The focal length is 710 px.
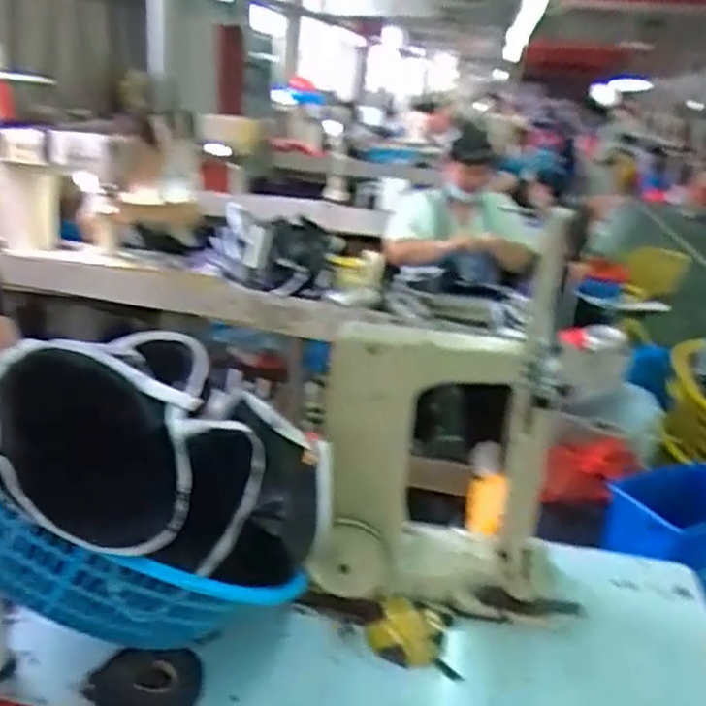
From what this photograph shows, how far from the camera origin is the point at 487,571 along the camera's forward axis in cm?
105.8

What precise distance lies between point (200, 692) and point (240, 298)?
139.4 cm

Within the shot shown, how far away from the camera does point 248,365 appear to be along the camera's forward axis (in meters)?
2.32

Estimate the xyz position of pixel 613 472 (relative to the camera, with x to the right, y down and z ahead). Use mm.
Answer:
(776, 357, 2115)

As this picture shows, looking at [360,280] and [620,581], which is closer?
[620,581]

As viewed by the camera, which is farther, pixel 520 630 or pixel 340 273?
pixel 340 273

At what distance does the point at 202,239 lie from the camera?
265.4cm

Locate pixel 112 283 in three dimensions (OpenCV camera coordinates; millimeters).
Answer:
(-761, -219, 2242)

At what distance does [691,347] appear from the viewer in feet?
8.15

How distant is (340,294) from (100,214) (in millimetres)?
1064

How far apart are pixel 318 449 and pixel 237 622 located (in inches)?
10.53

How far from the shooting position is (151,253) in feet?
9.04

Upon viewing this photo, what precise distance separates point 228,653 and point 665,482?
146.5cm

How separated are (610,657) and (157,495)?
0.66 meters

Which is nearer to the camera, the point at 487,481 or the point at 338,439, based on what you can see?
the point at 338,439

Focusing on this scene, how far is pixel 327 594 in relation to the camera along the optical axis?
1029 mm

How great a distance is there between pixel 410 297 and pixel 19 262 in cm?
128.7

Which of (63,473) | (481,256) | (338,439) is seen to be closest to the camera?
(63,473)

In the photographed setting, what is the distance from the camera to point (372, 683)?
0.91m

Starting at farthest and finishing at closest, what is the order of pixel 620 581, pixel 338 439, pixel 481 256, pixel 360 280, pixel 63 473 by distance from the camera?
1. pixel 481 256
2. pixel 360 280
3. pixel 620 581
4. pixel 338 439
5. pixel 63 473

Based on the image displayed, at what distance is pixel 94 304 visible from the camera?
90.55 inches

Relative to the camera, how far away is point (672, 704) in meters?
0.90

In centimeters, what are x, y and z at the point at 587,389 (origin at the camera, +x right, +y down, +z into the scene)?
(75.5, 11.7, 229.0)
